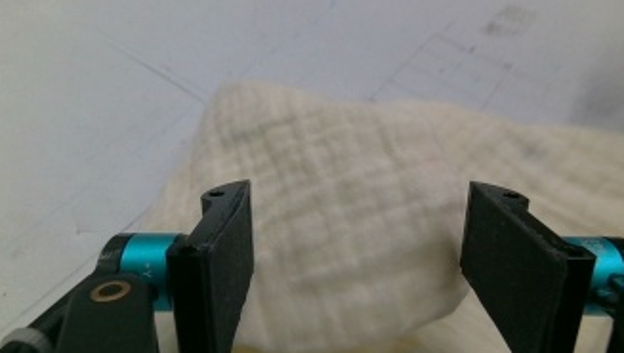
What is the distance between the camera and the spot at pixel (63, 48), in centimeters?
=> ~21.1 cm
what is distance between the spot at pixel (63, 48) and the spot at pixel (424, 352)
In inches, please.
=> ~8.5 in
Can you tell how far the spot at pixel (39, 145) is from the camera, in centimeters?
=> ~17.0 cm
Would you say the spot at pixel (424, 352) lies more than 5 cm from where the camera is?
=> yes
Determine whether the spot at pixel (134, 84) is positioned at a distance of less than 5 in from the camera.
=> no
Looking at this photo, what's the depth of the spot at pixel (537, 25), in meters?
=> ~0.273 m
